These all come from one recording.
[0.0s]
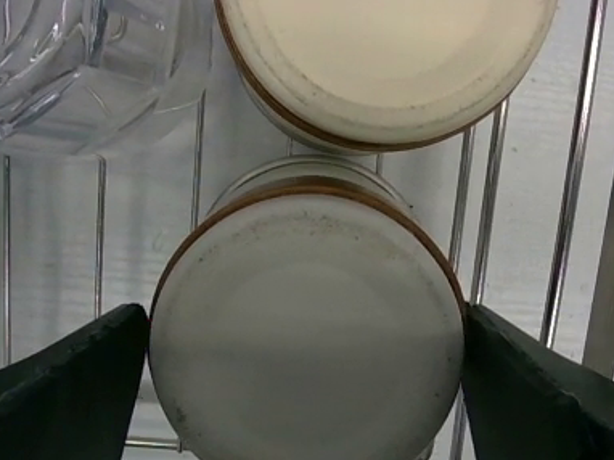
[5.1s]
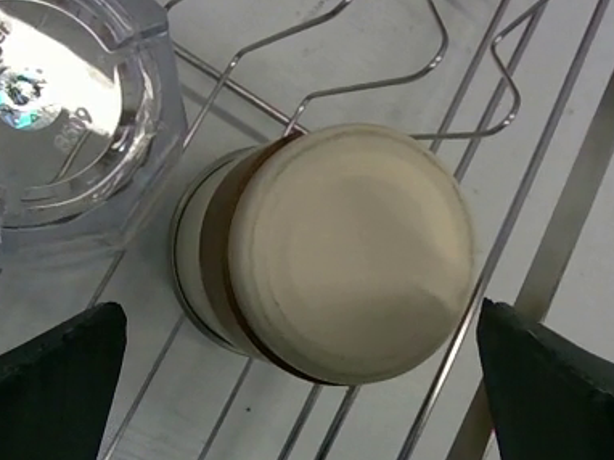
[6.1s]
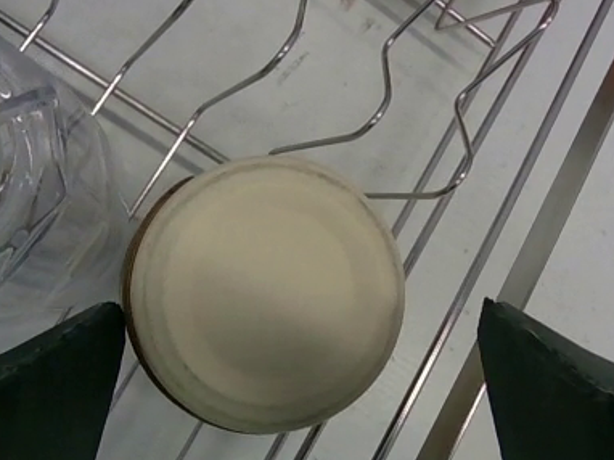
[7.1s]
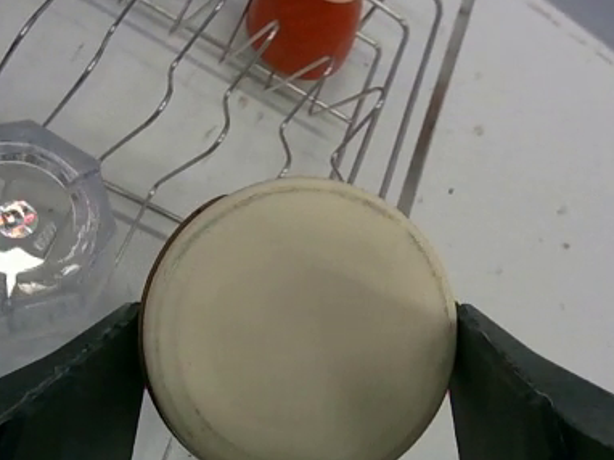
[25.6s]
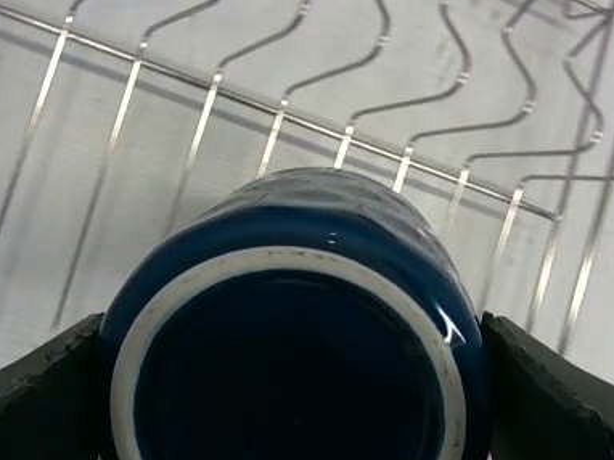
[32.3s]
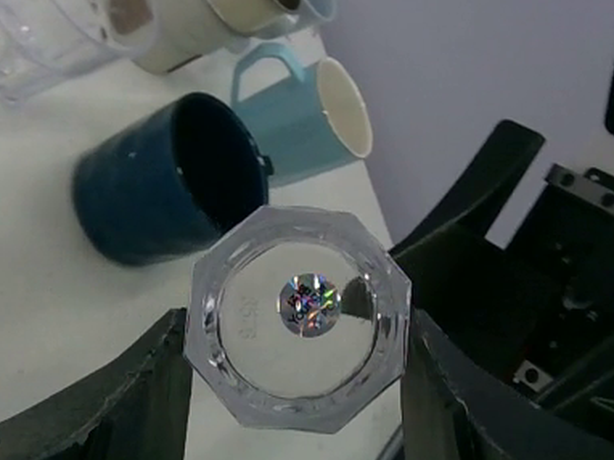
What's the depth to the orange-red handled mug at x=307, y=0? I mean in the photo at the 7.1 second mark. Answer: The orange-red handled mug at x=307, y=0 sits about 33.3 cm away.
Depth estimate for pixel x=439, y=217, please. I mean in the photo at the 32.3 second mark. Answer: The camera is 25.2 cm from pixel x=439, y=217.
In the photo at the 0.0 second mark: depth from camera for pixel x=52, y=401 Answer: Roughly 10.0 cm.
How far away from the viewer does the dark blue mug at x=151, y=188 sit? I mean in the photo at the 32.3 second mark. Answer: Roughly 34.1 cm.
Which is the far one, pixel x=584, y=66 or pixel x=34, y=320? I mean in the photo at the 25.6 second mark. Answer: The more distant is pixel x=584, y=66.
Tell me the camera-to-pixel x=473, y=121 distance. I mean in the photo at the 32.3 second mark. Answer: About 77.8 cm.
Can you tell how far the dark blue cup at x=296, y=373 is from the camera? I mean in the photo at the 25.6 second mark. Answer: It's about 11.7 cm away.
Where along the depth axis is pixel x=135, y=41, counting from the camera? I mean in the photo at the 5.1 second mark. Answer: 13.3 cm or so.
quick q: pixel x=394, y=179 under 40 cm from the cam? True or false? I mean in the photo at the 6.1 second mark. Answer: true
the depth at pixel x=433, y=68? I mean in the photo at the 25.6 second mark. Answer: About 31.6 cm.
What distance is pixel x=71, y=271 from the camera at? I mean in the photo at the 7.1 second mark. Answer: I'd say 21.6 cm.
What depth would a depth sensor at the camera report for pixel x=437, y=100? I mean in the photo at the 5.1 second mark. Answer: 29.5 cm.
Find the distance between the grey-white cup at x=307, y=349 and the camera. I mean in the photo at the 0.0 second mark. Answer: Maybe 12.6 cm.
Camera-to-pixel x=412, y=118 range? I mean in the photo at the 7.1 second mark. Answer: Its depth is about 44.2 cm.
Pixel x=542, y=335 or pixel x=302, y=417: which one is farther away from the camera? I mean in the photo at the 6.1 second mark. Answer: The more distant is pixel x=302, y=417.
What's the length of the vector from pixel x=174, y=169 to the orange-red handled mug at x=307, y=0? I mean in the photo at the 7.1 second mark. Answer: About 11.8 cm apart.
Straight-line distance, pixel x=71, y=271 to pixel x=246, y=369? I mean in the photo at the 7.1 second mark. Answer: The distance is about 11.7 cm.
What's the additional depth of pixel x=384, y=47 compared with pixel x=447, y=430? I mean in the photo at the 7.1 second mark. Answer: Just about 6.9 cm.
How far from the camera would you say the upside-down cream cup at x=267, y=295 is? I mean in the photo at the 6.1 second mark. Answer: It's 14.6 cm away.
